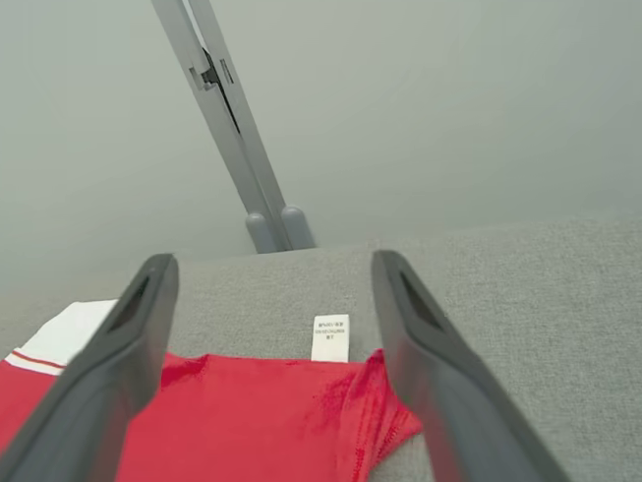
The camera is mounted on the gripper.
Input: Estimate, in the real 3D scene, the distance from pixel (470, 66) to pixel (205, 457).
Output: 57.2 cm.
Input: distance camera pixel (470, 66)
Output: 65.4 cm.
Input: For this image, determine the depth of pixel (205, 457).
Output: 30.7 cm.
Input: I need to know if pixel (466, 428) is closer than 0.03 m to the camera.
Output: Nope.
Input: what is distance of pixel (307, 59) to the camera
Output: 67.4 cm.
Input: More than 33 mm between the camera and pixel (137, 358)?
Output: Yep.
